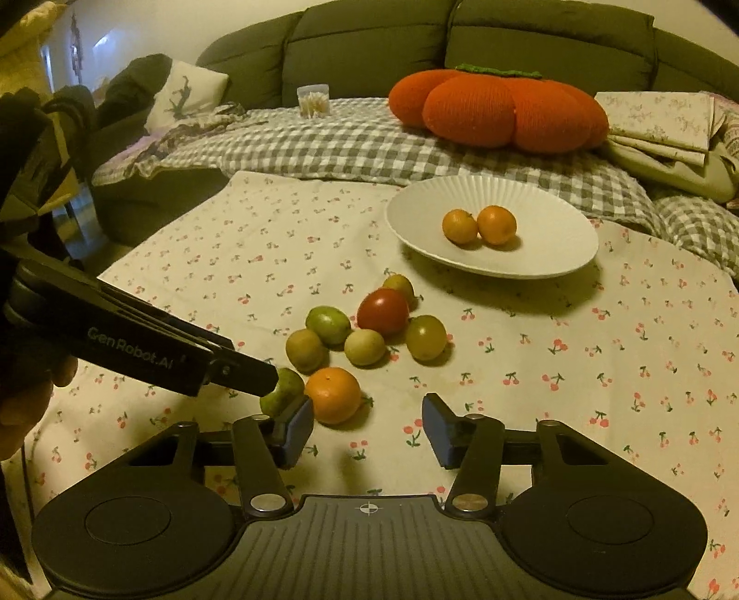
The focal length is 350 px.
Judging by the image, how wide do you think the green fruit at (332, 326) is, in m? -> Roughly 0.034 meters
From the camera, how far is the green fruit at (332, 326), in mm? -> Roughly 244 millimeters
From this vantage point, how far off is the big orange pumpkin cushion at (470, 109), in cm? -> Roughly 37.3 centimeters
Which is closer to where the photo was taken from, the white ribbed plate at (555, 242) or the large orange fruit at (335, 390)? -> The large orange fruit
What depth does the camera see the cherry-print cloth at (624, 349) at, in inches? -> Roughly 8.7 inches
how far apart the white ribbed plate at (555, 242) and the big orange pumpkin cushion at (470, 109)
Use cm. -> Roughly 21.3 centimeters
